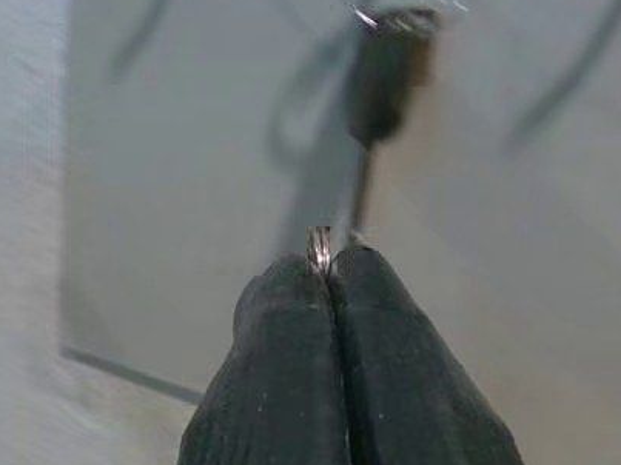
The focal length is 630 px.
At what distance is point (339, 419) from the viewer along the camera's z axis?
0.209 feet

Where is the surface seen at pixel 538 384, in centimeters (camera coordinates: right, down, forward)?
(5.9, 3.9, 16.5)

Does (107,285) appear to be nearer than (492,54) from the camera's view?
No

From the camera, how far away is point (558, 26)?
142 millimetres

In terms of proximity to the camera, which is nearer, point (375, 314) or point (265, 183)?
point (375, 314)

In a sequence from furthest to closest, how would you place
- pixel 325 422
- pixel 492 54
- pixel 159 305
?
pixel 159 305 → pixel 492 54 → pixel 325 422

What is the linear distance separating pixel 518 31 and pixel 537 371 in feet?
0.277

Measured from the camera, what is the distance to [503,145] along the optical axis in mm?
151

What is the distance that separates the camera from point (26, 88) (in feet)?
0.658

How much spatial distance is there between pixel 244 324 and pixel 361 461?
1.01 inches

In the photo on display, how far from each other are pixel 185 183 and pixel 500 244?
0.297ft

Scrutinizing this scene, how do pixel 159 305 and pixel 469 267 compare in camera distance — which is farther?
pixel 159 305

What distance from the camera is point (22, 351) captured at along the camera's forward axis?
0.234 metres

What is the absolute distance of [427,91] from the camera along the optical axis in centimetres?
15.3

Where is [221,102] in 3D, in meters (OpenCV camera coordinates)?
(-0.025, -0.036, 0.175)

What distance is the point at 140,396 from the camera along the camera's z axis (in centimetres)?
21.8

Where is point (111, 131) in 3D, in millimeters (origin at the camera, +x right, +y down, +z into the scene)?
(-61, -31, 192)

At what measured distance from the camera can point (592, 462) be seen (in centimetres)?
16.7

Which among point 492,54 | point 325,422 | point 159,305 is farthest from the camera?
point 159,305

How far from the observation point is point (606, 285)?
15.3 centimetres

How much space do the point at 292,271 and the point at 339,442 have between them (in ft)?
0.108

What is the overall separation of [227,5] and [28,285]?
0.126 metres
